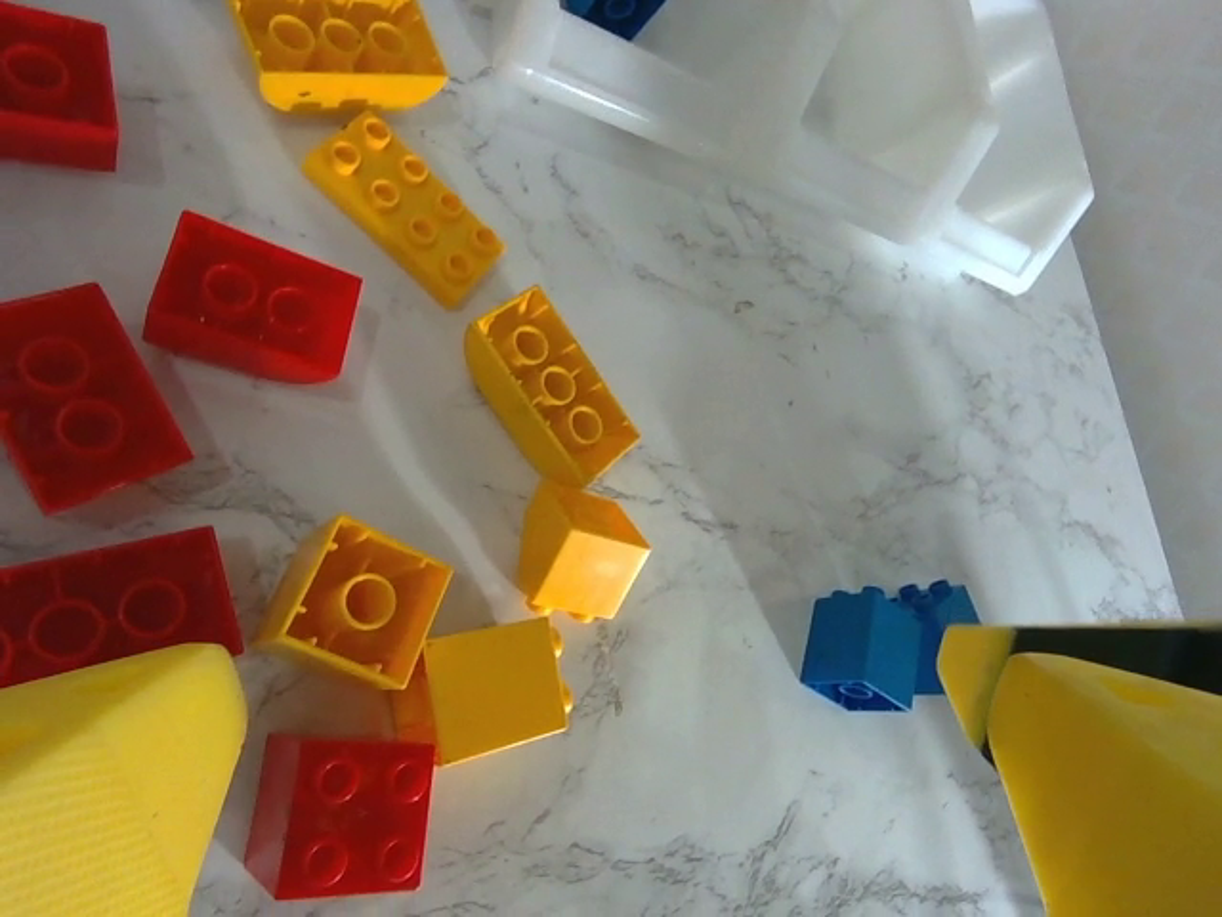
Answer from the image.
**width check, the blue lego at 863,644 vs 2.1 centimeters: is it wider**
Yes

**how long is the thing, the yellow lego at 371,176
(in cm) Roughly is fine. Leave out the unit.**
6

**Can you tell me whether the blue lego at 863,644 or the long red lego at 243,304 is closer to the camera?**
long red lego

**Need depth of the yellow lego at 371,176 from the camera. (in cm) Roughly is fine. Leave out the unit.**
24

